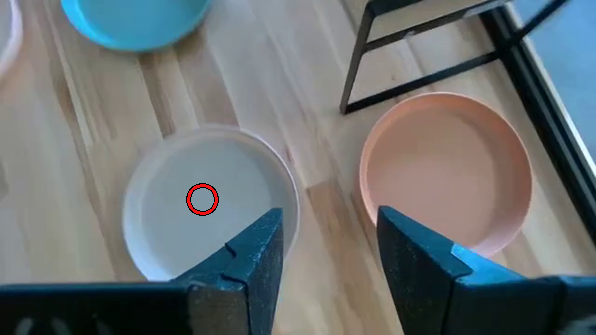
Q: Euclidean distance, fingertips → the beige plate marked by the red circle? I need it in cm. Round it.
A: 26 cm
